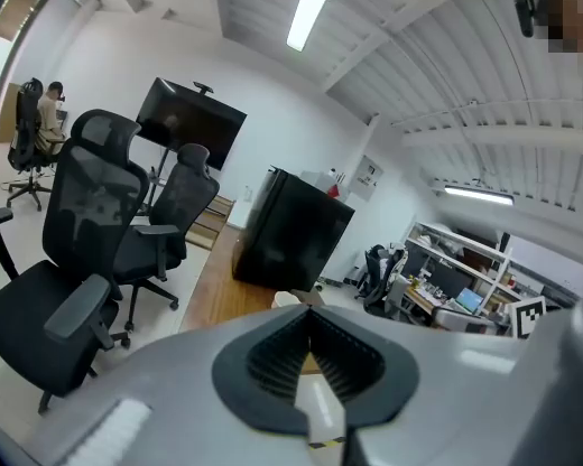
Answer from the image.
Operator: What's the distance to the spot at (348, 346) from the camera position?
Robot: roughly 0.07 metres
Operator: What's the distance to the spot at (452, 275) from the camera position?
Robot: roughly 1.85 metres
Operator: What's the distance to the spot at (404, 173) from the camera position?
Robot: roughly 2.58 metres
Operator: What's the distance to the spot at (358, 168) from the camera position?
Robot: roughly 2.27 metres
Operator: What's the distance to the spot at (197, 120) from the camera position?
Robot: roughly 1.49 metres
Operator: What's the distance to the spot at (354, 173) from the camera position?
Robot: roughly 2.27 metres
